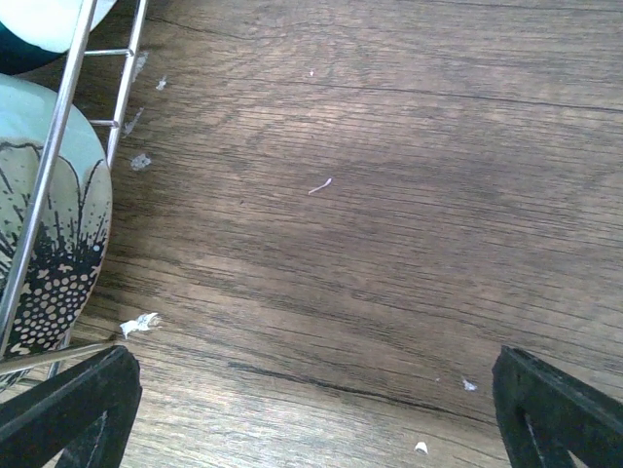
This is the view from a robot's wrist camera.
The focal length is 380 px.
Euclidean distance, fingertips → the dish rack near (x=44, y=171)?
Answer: 9.1 centimetres
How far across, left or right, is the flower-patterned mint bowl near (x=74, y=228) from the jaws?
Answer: left: 7.3 centimetres
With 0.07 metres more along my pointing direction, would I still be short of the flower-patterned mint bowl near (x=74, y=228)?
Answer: no
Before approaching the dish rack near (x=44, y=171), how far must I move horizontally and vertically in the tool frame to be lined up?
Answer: left: 7.5 centimetres and up: 4.3 centimetres
